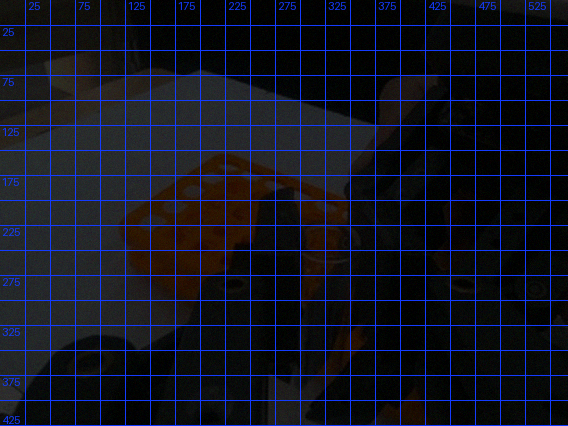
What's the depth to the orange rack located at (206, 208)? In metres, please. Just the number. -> 0.289
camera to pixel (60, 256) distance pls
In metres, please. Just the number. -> 0.306
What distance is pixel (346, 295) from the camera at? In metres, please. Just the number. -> 0.093
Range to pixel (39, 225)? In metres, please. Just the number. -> 0.331
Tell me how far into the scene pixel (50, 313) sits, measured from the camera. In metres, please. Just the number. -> 0.266
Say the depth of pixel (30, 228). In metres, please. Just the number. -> 0.327
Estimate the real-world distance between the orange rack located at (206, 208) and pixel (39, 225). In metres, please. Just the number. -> 0.154
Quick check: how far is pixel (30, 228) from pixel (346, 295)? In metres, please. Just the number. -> 0.323
